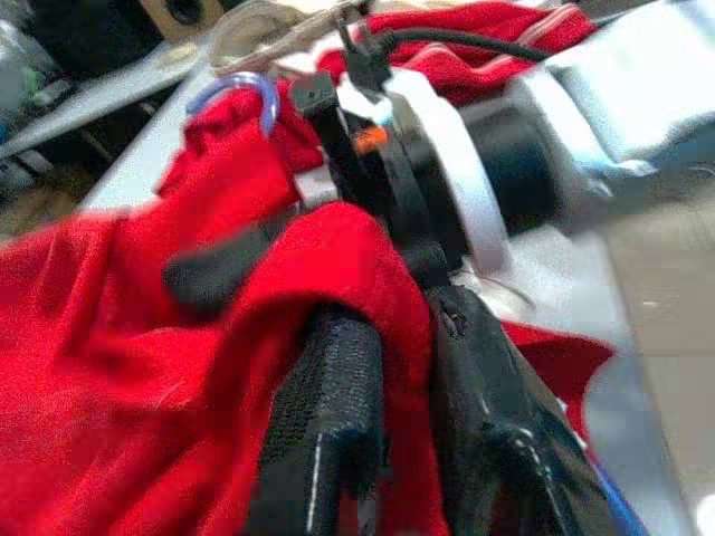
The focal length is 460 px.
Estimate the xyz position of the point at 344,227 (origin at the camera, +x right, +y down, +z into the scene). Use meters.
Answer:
(-0.003, -0.007, 0.082)

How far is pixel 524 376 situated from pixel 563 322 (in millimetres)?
203

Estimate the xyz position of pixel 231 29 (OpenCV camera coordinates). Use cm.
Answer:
(-18.2, -34.3, 64.8)

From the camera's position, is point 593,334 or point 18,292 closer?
point 18,292

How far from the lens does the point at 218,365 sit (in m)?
0.08

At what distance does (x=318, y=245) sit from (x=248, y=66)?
60.4 centimetres

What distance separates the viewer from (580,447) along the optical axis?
0.204ft

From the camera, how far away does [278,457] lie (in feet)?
0.19

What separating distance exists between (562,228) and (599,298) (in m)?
0.13

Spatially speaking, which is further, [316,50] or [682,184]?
[316,50]

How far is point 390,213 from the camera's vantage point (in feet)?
0.44

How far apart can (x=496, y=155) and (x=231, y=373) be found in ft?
0.31

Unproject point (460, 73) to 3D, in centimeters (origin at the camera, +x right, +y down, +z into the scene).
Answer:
(9.1, -17.6, 40.7)

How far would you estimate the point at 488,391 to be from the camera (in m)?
0.06

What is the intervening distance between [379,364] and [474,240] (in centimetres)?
7.0

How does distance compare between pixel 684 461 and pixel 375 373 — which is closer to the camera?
pixel 375 373

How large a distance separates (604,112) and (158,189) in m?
0.52

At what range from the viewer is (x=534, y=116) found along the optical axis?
0.13 m

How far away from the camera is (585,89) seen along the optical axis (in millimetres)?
130

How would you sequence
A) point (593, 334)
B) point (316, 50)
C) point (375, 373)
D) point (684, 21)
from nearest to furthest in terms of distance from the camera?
point (375, 373)
point (684, 21)
point (593, 334)
point (316, 50)

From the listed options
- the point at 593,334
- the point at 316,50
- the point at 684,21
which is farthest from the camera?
the point at 316,50

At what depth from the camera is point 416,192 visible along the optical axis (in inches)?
5.06

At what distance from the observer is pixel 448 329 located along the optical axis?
7.2 cm
